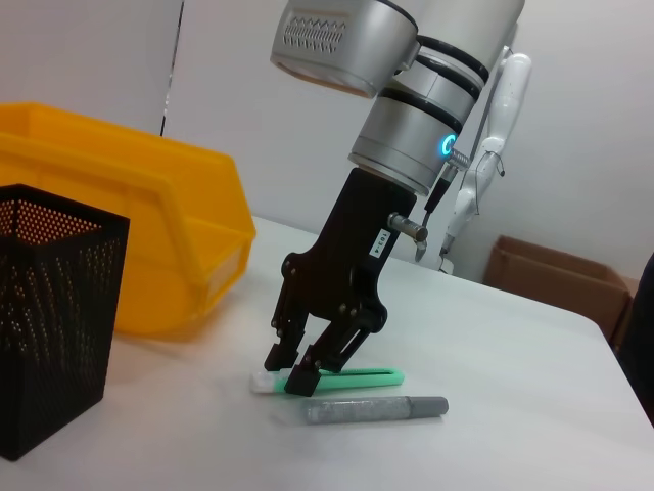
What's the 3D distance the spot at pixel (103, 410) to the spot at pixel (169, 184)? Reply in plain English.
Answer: Just about 14.0 centimeters.
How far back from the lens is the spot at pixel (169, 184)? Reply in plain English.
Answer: About 39.2 centimeters from the camera.
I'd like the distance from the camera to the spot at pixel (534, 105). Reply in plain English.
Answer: 252.7 centimeters, roughly.
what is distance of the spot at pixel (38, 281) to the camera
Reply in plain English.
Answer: The spot at pixel (38, 281) sits about 27.2 centimeters away.
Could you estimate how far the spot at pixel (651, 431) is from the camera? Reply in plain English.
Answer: Looks like 49.7 centimeters.
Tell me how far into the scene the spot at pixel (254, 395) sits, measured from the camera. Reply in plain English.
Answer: 40.4 centimeters, roughly.
